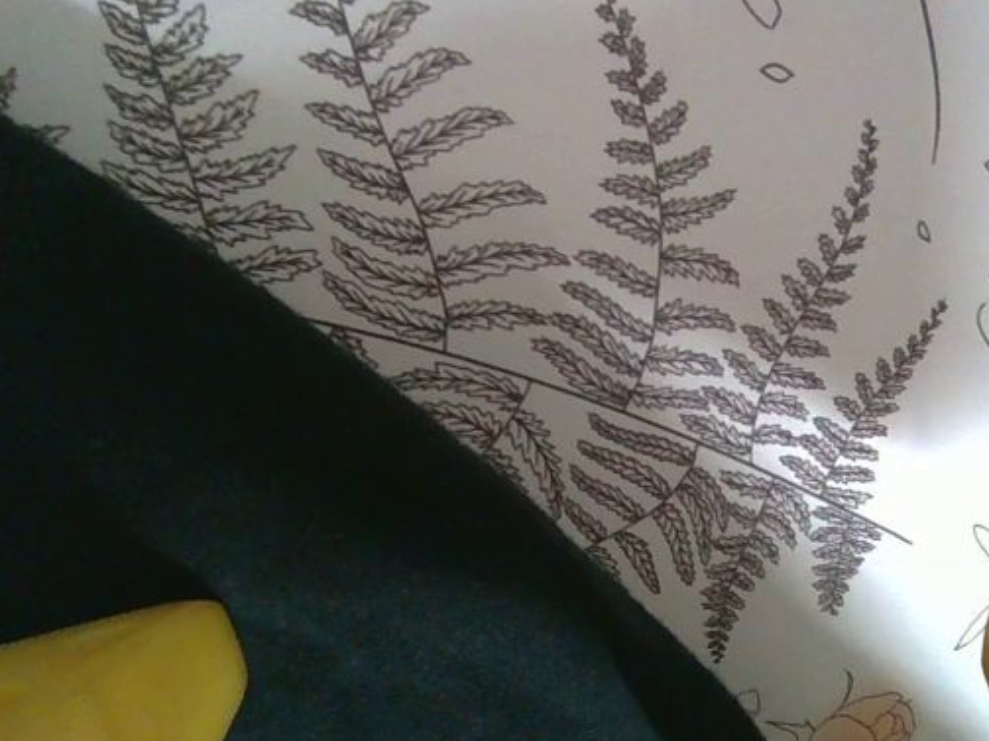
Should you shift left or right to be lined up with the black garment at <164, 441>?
Left.
